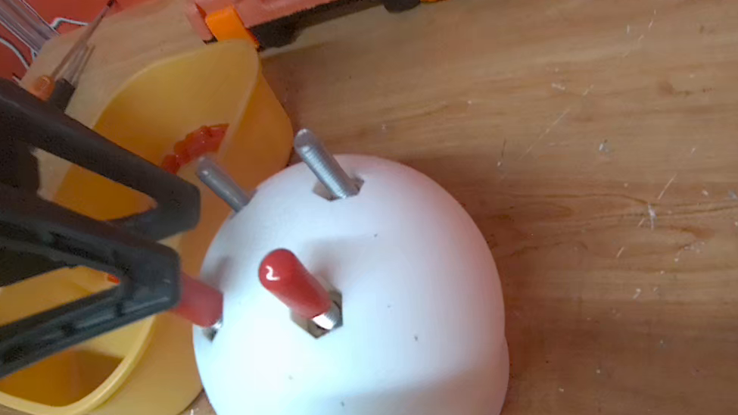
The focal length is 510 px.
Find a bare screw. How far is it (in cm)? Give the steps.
Position in the image: (342, 185)
Opposite edges: (295, 135), (352, 196)
Apparent span = √((352 − 295)² + (196 − 135)²) = 83 px
Real span ≈ 2.5 cm
Depth = focal length × real span / apparent span = 510 × 2.5 / 83 = 15.4 cm
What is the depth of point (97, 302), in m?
0.134
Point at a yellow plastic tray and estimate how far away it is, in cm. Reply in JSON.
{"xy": [130, 375], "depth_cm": 25.2}
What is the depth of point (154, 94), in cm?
40.9
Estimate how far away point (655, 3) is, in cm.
28.4
